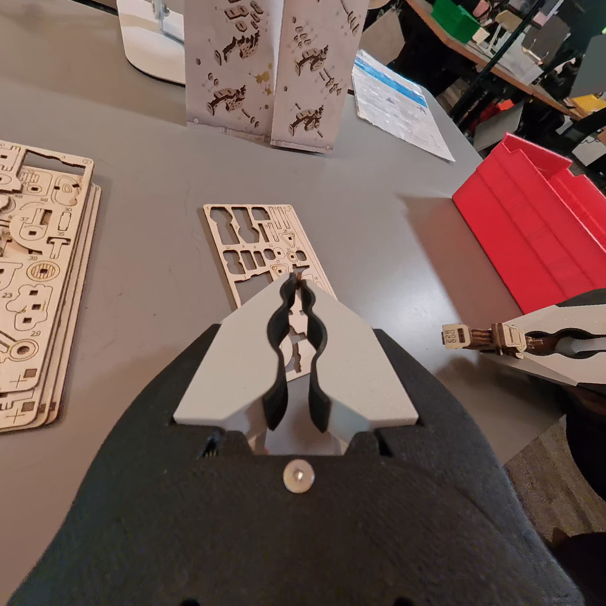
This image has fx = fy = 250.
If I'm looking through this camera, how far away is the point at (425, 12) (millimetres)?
It's about 1717 mm away.
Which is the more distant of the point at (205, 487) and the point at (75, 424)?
The point at (75, 424) is further.
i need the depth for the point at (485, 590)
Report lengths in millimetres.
Around 38 mm.
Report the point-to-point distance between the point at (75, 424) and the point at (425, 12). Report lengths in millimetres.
About 2738 mm, straight-line.
